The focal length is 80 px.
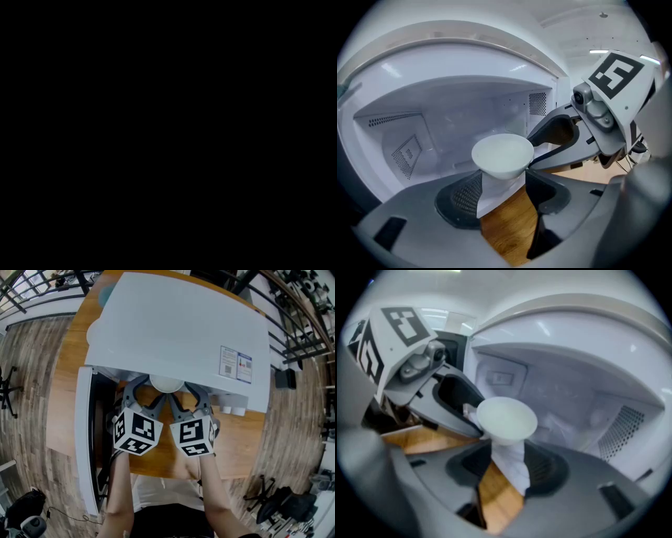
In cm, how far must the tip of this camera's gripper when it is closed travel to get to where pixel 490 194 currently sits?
6.9

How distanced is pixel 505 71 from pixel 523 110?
0.165 meters

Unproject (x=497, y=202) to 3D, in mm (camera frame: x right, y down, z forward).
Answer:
(-12, 128, 118)

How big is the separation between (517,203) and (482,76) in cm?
22.5

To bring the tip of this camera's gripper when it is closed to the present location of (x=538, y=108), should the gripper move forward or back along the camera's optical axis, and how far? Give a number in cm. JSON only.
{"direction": "forward", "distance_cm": 7.9}

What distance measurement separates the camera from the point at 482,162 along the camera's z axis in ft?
0.310

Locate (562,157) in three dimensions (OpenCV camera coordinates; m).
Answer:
(0.070, 0.030, 0.080)

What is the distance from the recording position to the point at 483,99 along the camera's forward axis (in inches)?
12.39

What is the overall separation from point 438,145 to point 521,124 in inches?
12.19

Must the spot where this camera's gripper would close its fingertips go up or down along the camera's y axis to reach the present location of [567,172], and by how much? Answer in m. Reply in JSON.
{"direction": "down", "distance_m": 0.063}

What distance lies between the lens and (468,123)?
0.316 meters

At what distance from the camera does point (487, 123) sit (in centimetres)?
36.8

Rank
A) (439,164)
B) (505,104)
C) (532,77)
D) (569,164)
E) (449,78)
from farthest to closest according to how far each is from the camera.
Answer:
(505,104) > (439,164) > (532,77) > (569,164) > (449,78)

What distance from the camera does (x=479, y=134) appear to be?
361mm

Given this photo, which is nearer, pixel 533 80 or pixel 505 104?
pixel 533 80

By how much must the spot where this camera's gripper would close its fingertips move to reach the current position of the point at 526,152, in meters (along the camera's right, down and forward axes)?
(0.025, -0.026, 0.000)

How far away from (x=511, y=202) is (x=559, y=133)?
0.176 meters

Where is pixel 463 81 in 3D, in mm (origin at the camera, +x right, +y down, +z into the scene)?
(-38, -49, 63)

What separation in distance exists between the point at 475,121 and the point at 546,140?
0.946 feet

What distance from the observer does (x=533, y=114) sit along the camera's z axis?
208 millimetres

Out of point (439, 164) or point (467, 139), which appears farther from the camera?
point (467, 139)

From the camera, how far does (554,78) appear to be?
0.470 feet

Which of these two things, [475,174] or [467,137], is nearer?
[475,174]

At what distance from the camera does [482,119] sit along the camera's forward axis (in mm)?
349

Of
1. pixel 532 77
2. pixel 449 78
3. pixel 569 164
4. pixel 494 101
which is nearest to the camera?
pixel 449 78

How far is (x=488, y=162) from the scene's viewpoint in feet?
0.314
